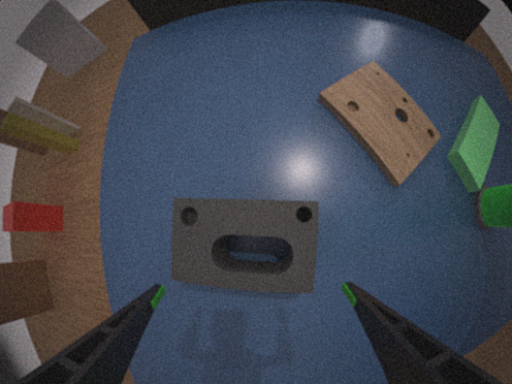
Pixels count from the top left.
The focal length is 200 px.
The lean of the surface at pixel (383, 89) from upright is 90 deg.
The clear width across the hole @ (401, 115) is 0.03m.
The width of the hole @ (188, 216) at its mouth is 0.02m.
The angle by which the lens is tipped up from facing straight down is 11 deg.
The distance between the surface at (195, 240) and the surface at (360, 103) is 0.31m.
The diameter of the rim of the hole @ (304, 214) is 0.02m.
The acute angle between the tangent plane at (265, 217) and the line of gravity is 90 deg.
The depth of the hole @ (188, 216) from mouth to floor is 0.02m.
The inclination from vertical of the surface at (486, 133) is 90 deg.
